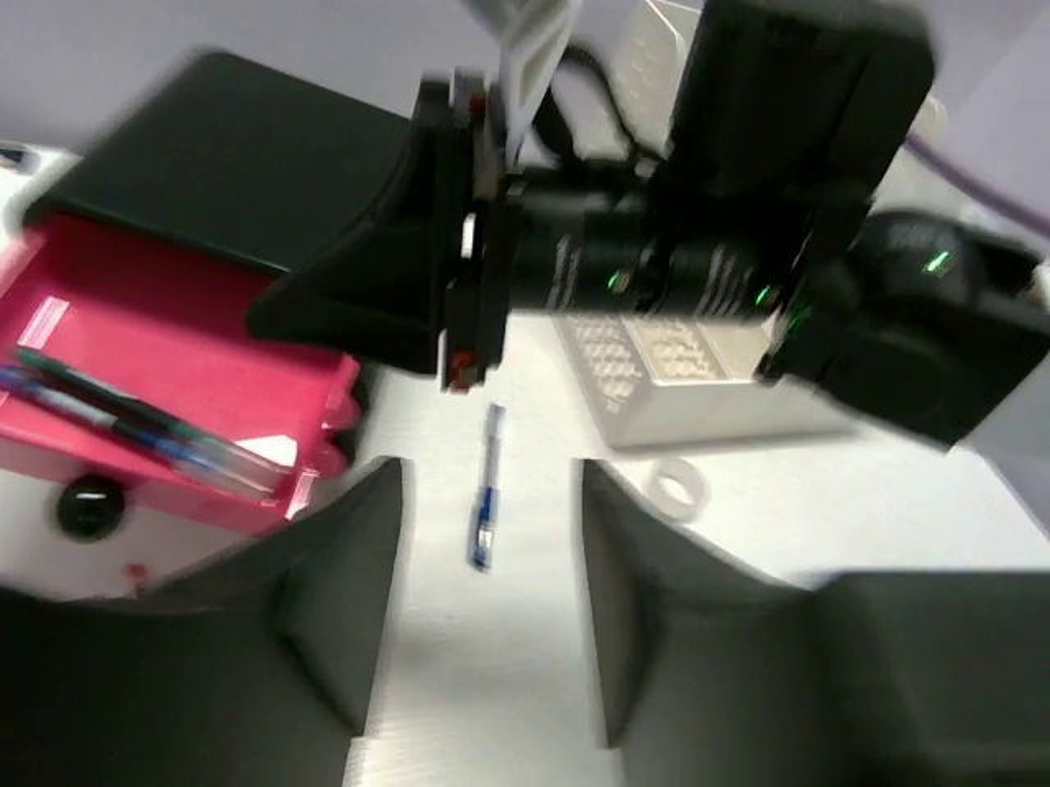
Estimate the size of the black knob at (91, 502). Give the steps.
Real span ~ 3.0 cm
Edges: (91, 476), (91, 541)
Apparent span = 541 - 476 = 65 px
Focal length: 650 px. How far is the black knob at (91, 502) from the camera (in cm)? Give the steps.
Distance = focal length * real span / apparent span = 650 * 3.0 / 65 = 30.0 cm
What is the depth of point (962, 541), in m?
0.652
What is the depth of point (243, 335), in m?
0.352
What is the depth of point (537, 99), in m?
0.200
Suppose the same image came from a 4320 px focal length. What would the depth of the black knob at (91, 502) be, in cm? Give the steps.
Distance = focal length * real span / apparent span = 4320 * 3.0 / 65 = 199.4 cm
